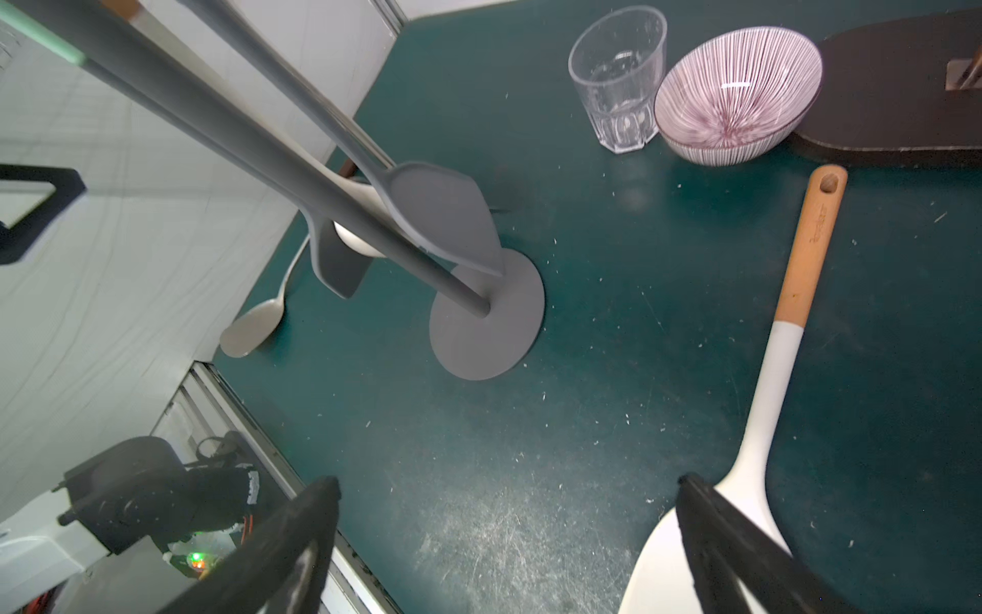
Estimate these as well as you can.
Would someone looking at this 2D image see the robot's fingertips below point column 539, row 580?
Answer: no
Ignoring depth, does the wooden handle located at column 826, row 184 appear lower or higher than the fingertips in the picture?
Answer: higher
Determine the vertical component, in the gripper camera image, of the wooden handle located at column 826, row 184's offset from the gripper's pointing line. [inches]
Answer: 1.7 up
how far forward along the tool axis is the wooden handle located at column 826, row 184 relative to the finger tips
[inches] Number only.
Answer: 8.3
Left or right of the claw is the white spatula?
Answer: right
